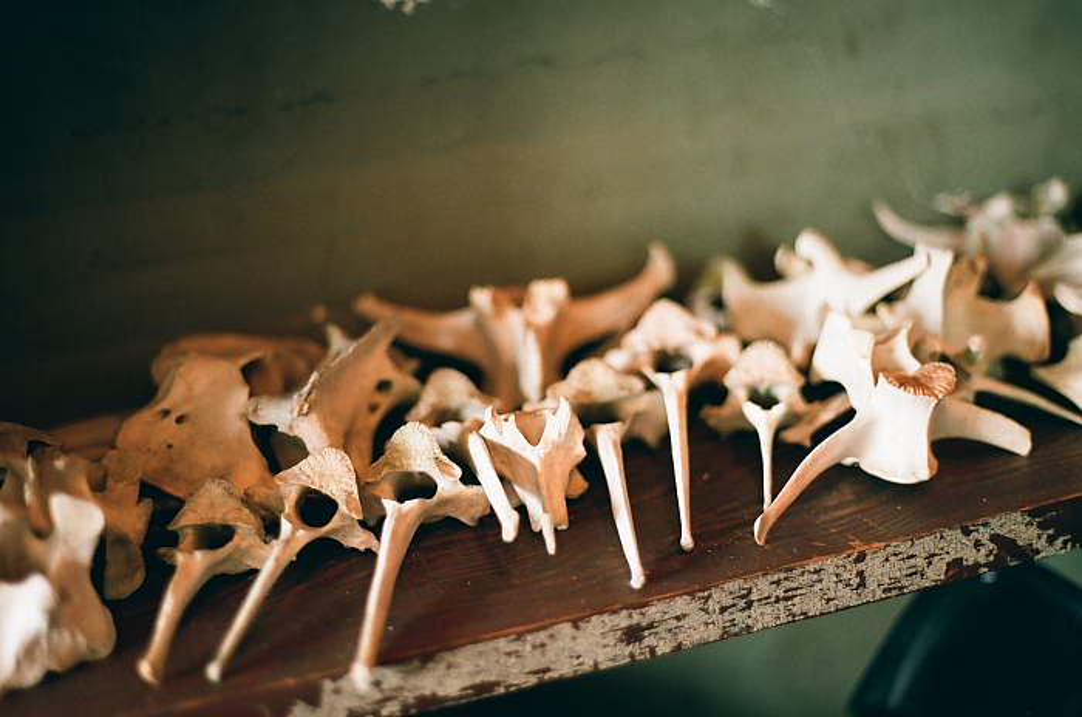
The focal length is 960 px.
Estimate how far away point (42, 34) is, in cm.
54.8
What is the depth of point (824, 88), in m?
0.66
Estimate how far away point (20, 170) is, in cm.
56.3
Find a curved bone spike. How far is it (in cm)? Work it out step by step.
Pixel: (384, 583)
Endpoints: (357, 689), (407, 501)
Size in the image = sqrt((407 - 357)^2 + (689 - 501)^2) = 195 px
Physical size ≈ 9.0 cm
Depth = focal length * physical size / size in the image = 960 * 9.0 / 195 = 44.3 cm
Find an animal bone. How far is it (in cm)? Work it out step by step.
Pixel: (527, 325)
Endpoints: (364, 316), (673, 278)
Size in the image = sqrt((673 - 364)^2 + (316 - 278)^2) = 311 px
Physical size ≈ 19.0 cm
Depth = focal length * physical size / size in the image = 960 * 19.0 / 311 = 58.6 cm
